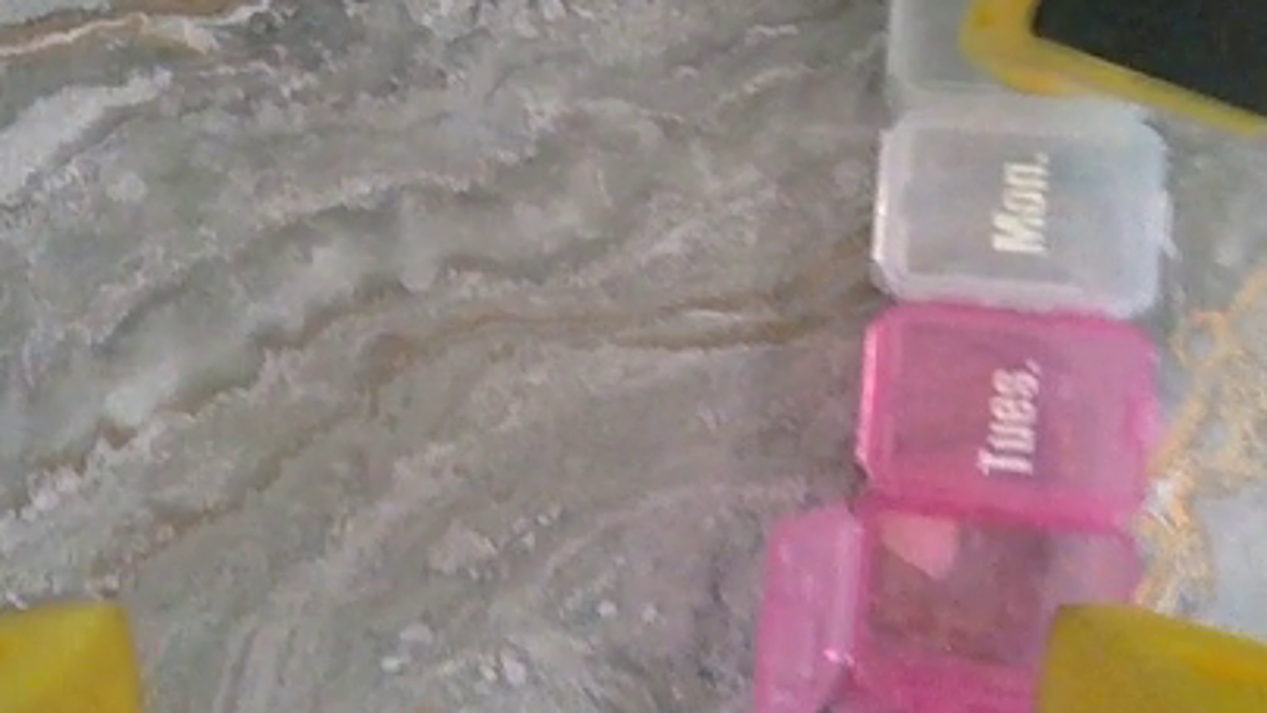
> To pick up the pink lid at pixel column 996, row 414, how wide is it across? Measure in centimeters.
Approximately 2.9 centimeters.
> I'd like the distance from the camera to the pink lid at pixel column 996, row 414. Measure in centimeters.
Approximately 17.6 centimeters.
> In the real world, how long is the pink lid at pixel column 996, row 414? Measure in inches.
Approximately 1.6 inches.
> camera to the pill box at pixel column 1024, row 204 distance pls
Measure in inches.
Approximately 7.0 inches.
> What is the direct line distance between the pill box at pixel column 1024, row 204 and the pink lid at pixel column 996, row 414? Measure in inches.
Approximately 1.2 inches.
